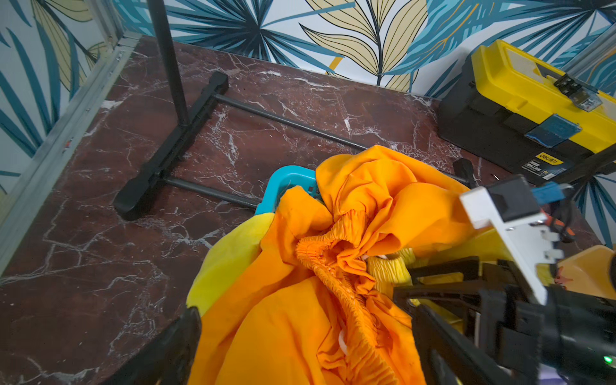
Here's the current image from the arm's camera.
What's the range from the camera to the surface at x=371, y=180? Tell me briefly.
Around 232 mm.
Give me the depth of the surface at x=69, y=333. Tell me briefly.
Maybe 232 mm.
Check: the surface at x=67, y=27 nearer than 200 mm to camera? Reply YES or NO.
NO.
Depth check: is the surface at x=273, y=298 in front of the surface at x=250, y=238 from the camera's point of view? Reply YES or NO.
YES.
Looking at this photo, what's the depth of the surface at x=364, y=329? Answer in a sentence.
I'd estimate 178 mm.
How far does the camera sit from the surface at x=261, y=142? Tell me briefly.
Estimated at 415 mm.
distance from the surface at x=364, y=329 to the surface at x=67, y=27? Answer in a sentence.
I get 657 mm.
